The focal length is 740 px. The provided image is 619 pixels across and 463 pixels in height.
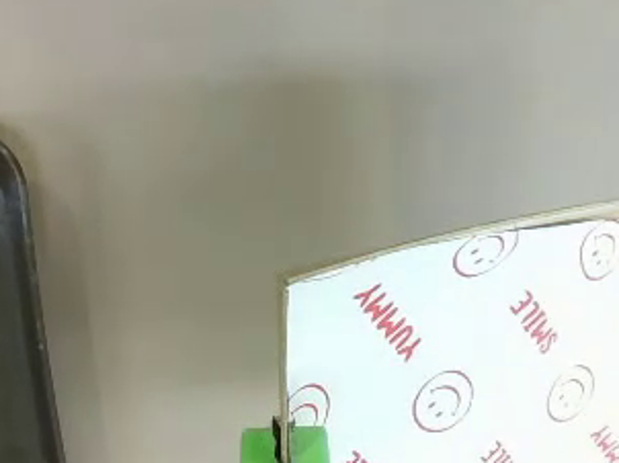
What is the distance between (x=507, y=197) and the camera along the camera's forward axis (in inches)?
15.18

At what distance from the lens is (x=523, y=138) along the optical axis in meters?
0.381

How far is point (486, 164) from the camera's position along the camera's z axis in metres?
0.381

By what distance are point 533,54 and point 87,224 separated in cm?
24.8

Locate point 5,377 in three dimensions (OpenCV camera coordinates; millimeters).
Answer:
(-162, 78, 369)

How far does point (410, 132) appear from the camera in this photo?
374 millimetres

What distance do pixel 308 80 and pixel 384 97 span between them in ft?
0.128

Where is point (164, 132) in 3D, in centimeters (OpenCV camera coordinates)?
(-7.1, -4.9, 36.0)

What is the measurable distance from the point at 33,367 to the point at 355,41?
237 mm

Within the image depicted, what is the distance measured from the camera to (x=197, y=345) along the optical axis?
1.251 ft

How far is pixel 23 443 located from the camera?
0.377 meters

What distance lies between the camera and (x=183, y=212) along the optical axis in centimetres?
36.8

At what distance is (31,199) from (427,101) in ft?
0.680

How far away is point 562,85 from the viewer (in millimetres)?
378

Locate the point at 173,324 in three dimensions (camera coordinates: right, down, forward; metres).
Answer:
(-0.070, 0.048, 0.378)

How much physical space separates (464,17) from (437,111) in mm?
51

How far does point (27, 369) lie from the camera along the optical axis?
14.54 inches

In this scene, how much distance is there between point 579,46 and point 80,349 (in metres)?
0.312
